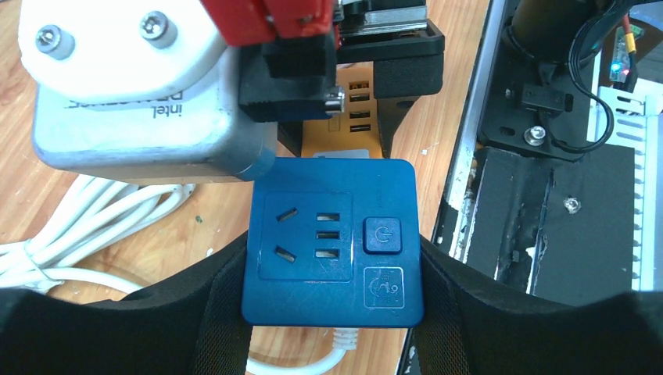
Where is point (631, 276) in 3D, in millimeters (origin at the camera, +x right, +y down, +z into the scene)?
(178, 52, 202)

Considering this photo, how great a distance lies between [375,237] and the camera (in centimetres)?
11.2

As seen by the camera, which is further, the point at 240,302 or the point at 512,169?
the point at 512,169

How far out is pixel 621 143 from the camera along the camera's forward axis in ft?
0.761

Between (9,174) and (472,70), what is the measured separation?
36.5 centimetres

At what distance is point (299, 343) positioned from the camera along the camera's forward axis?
204 mm

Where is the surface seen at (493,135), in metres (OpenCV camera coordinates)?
(0.109, -0.039, 0.235)

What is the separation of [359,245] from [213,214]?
0.154 metres

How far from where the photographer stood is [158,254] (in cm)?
22.7

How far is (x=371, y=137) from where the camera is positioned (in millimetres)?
205

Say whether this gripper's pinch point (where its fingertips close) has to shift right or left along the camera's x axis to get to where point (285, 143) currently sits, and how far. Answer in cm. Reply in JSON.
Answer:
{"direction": "left", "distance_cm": 2.9}

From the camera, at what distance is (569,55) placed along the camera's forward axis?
226 mm

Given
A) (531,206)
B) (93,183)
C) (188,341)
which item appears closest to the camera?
(188,341)

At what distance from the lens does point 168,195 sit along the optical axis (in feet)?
0.778

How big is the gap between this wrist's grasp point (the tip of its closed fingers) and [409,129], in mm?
129

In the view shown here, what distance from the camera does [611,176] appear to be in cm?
22.3

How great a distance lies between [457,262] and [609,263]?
0.171 meters

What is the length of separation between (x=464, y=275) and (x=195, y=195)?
7.96 inches

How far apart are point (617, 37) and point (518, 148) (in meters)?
0.141

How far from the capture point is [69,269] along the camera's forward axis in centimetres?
20.6

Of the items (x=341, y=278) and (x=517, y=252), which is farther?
(x=517, y=252)

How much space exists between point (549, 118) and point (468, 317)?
216mm

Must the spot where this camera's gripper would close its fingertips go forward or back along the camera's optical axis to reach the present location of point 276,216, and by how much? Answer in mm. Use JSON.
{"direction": "back", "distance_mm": 33}

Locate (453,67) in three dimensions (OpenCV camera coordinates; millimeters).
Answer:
(91, -97, 264)

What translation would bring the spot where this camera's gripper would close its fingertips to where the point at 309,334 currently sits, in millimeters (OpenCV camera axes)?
(-17, 69, 55)

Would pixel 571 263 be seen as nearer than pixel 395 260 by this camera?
No

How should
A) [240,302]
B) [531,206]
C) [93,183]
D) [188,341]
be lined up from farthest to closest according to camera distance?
[531,206] → [93,183] → [240,302] → [188,341]
